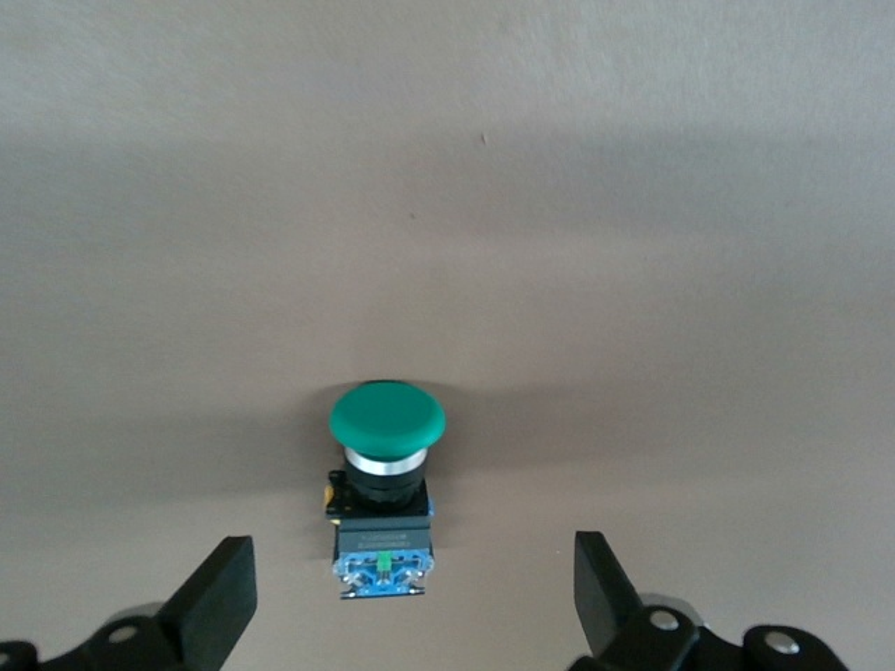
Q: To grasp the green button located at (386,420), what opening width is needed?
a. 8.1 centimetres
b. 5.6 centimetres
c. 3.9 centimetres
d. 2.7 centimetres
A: c
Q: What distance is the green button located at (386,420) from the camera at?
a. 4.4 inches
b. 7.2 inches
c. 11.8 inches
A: b
